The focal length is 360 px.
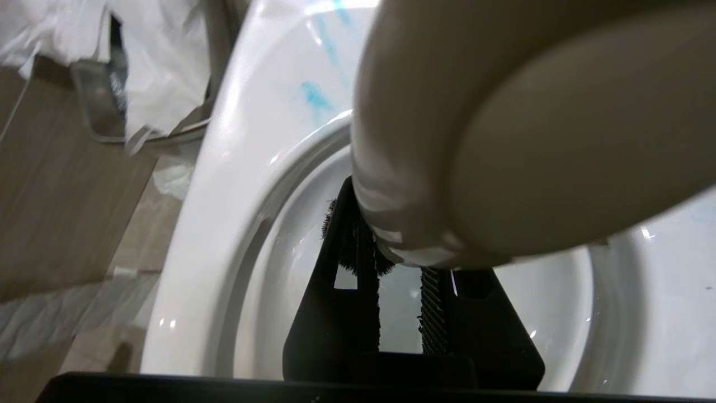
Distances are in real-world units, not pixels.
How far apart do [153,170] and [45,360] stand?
1.299 feet

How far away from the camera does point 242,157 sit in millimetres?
256

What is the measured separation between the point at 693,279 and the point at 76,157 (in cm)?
72.7

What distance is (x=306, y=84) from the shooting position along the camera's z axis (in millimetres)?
254

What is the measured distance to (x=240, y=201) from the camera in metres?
0.257

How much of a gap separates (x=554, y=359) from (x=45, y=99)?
65.3 centimetres

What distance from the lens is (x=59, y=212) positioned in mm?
563

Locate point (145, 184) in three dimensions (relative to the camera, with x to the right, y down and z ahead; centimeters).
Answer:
(-42.1, -2.9, 70.8)

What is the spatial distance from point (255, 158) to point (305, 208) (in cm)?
10.2

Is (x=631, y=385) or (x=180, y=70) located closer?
(x=631, y=385)

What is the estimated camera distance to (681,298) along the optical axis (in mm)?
239

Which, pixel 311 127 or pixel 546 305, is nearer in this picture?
pixel 311 127

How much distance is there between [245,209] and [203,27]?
26.6 centimetres

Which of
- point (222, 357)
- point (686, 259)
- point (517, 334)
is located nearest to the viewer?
point (517, 334)

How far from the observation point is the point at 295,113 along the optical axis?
0.255 metres

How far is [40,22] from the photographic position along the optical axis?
1.291ft

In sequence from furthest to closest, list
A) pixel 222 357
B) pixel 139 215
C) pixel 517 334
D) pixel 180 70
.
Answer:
pixel 139 215
pixel 180 70
pixel 222 357
pixel 517 334

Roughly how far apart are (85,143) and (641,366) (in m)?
0.709

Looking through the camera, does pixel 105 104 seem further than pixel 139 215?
No

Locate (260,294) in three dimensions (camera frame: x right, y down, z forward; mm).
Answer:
(-92, 88, 335)

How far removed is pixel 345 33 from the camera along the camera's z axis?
0.252 m

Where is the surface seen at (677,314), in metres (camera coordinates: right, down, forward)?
(0.211, 0.077, 0.239)

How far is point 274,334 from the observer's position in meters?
0.357
